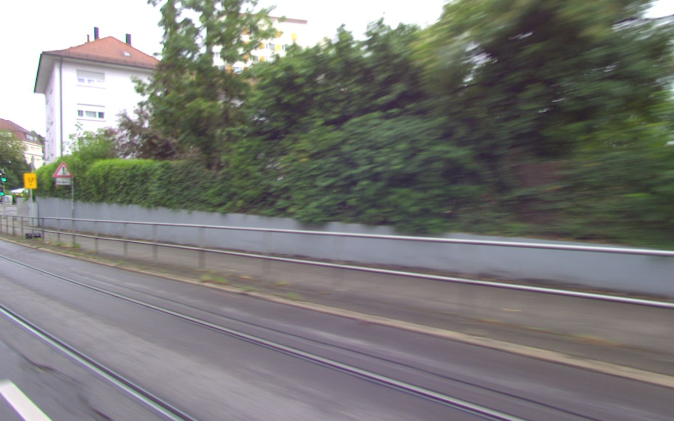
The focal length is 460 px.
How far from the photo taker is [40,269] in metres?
10.5

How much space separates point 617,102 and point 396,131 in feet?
11.9

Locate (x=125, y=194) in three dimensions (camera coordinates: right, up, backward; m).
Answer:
(-8.01, 0.59, -17.45)

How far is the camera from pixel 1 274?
390 inches

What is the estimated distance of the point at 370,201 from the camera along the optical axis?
9.19 m

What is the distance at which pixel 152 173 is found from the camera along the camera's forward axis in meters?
15.7

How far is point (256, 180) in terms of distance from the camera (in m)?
11.8

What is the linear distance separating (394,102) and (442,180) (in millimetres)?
2479

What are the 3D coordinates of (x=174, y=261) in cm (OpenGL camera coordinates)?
(-374, -114, -1068)

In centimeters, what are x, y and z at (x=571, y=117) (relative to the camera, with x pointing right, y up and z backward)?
(368, 142, -712)

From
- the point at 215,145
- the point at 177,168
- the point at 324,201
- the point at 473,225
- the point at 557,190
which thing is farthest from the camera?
the point at 177,168

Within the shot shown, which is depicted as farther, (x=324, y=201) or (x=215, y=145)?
(x=215, y=145)

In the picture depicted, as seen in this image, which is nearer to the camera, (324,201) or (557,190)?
(557,190)

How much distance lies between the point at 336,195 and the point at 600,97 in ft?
17.1

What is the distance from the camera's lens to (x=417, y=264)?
8.49 meters

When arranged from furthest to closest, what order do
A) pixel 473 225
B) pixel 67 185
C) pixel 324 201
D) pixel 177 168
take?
pixel 67 185 → pixel 177 168 → pixel 324 201 → pixel 473 225

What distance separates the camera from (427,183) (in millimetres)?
8307

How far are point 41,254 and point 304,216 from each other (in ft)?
28.8

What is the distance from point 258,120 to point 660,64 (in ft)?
28.9

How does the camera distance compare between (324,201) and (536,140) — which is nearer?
(536,140)

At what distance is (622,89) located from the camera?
641 centimetres

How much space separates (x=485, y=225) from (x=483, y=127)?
1632 mm

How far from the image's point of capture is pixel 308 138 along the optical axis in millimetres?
10537
